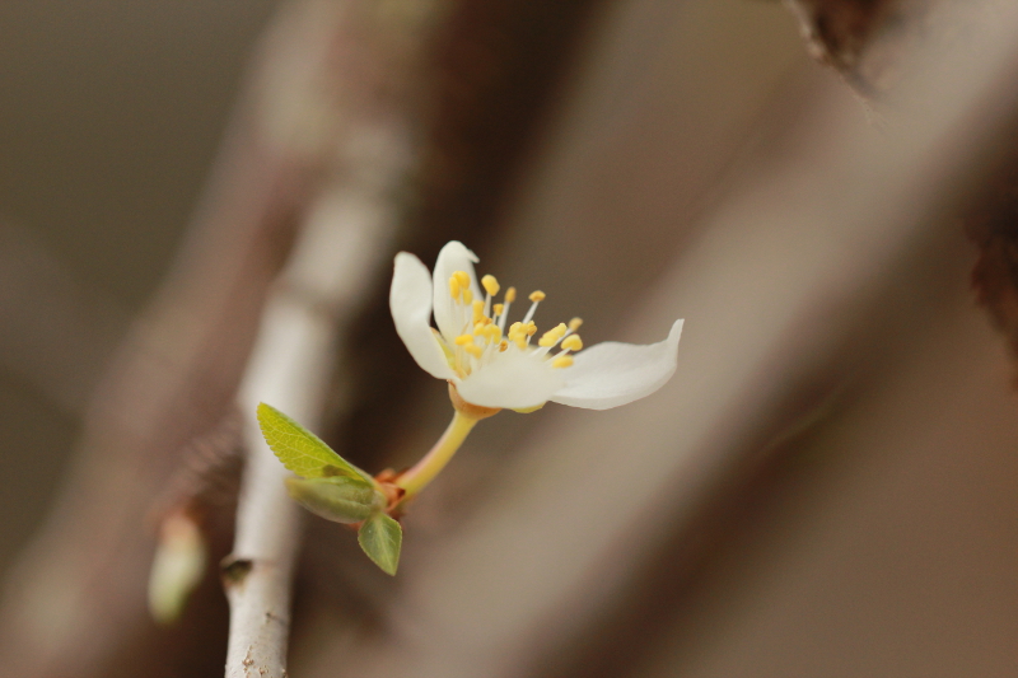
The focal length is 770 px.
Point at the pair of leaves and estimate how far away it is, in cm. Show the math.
Pixel: (332, 486)
Edge pixels: (258, 405), (398, 564)
Apparent size = sqrt((398 - 258)^2 + (564 - 405)^2) = 212 px
Actual size ≈ 1.3 cm
Depth = focal length * actual size / apparent size = 770 * 1.3 / 212 = 4.7 cm
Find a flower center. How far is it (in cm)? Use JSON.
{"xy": [494, 332], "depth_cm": 5.7}
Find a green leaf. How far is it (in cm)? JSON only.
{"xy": [303, 448], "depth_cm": 4.8}
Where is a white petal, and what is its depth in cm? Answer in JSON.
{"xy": [619, 373], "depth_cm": 5.3}
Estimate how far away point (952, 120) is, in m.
0.049
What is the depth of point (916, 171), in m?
0.052
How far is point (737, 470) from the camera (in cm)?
6.6
